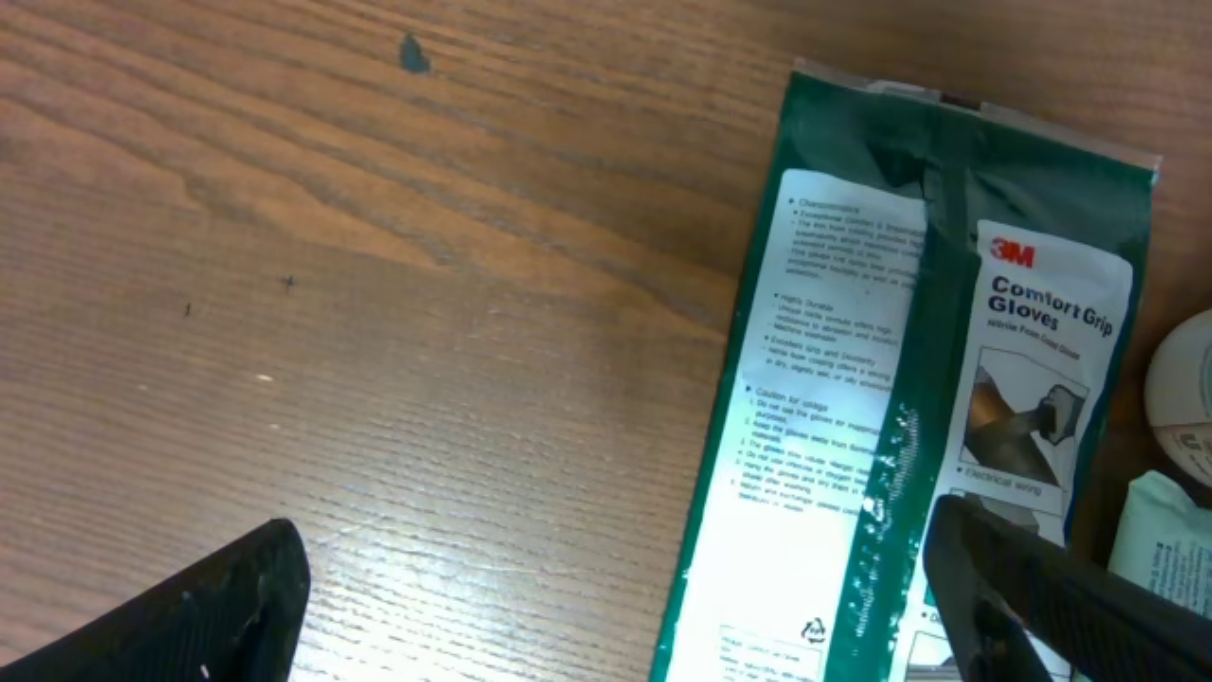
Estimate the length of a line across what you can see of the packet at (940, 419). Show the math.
Real size ≈ 13.3 cm
Edge pixels: (725, 369), (1092, 454)
Size in pixels = √((1092 − 725)² + (454 − 369)²) = 377 px
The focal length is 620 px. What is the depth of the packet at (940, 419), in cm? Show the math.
Distance from the camera = focal length × real size ÷ size in pixels = 620 × 13.3 ÷ 377 = 21.9 cm
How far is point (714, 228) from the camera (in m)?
0.22
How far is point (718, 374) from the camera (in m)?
0.22
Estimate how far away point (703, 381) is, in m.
0.22
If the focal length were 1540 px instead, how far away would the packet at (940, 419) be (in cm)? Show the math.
Distance from the camera = focal length × real size ÷ size in pixels = 1540 × 13.3 ÷ 377 = 54.3 cm
